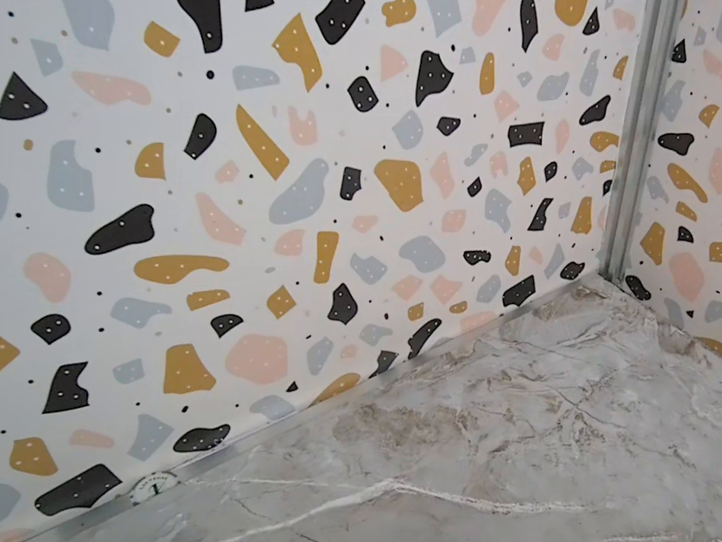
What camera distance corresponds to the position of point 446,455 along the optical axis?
1.795 feet

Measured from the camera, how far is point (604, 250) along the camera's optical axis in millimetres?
804

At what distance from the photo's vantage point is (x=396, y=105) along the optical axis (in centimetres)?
56.4

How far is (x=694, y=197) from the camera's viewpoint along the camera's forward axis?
67.8 centimetres

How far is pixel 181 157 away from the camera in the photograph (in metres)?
0.502

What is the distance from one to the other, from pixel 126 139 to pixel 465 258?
1.116 feet

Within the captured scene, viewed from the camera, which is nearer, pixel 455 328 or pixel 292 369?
pixel 292 369

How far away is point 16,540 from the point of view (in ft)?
1.812

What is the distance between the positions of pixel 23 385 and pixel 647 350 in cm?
59.2

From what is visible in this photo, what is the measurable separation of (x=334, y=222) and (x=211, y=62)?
0.501 ft

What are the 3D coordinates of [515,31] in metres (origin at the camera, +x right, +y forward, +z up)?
(0.152, 0.590, 0.211)

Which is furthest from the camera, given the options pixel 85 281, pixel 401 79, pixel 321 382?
pixel 321 382

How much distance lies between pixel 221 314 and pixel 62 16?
0.718 ft

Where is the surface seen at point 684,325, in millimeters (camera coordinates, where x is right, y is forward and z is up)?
(444, 732, -64)

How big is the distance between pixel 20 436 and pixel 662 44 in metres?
0.714

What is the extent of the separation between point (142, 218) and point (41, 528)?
10.34 inches

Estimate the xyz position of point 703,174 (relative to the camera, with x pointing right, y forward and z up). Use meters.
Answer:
(0.412, 0.659, 0.116)

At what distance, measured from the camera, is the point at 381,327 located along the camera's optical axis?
661 millimetres

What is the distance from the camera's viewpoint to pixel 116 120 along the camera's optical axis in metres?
0.476

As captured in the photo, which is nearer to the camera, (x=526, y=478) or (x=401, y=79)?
(x=526, y=478)

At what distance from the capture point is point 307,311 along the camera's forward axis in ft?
1.995

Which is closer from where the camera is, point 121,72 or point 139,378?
point 121,72

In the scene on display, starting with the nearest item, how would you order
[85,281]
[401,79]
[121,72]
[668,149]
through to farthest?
[121,72], [85,281], [401,79], [668,149]
